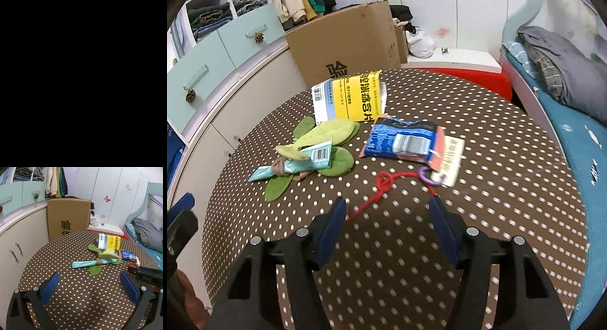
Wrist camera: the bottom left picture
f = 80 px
1. Along the viewing direction, how far away is the tall cardboard box @ (68, 217), in cm? Use a full sentence.
The distance from the camera to the tall cardboard box @ (68, 217) is 72.0 cm.
2. Along the viewing direction, how far away is the teal wrapper @ (83, 263), in cm? Use a full sentence.
The distance from the camera to the teal wrapper @ (83, 263) is 21.7 cm.
3. Along the viewing direction, how far away is the spot at (51, 220), in cm? Use a full sentence.
The distance from the camera to the spot at (51, 220) is 75.2 cm.
